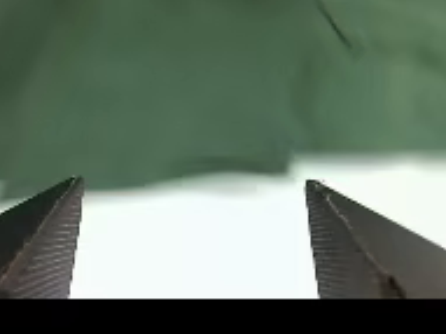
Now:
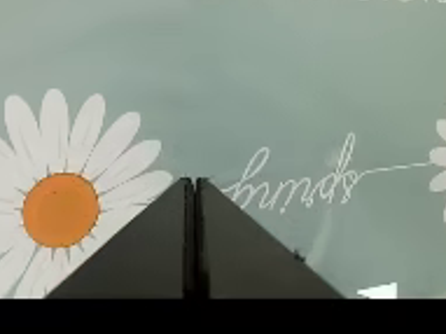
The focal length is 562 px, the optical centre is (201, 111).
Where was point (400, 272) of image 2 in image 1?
out of view
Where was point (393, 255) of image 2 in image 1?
out of view
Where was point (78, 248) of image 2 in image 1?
out of view
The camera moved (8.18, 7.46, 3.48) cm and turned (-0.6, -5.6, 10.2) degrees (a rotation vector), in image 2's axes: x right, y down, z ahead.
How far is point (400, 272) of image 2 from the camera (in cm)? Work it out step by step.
Same point in image 1: out of view, so can't triangulate
Estimated depth ≈ 38.7 cm
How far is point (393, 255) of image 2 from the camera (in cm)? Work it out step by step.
Same point in image 1: out of view, so can't triangulate
Estimated depth ≈ 38.2 cm
